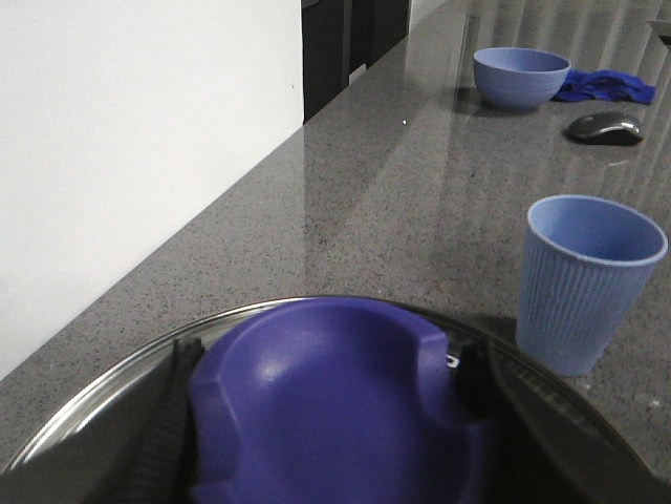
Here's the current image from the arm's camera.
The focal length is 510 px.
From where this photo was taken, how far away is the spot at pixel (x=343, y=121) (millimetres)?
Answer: about 756 millimeters
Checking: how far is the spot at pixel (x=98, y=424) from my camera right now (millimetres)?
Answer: about 76 millimeters
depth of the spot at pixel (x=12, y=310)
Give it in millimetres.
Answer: about 350 millimeters
